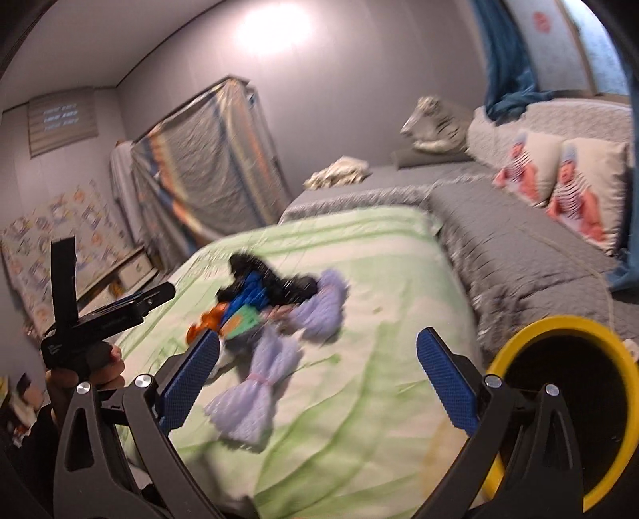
**Find the distance between the blanket near (380, 419) and the camera. A rough figure will do.**
18 cm

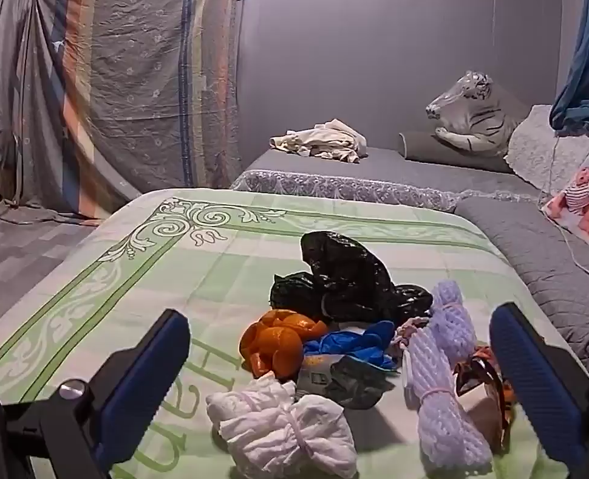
**Find the distance between the green bedspread near (53, 309) and the camera. A rough figure will do.**
39 cm

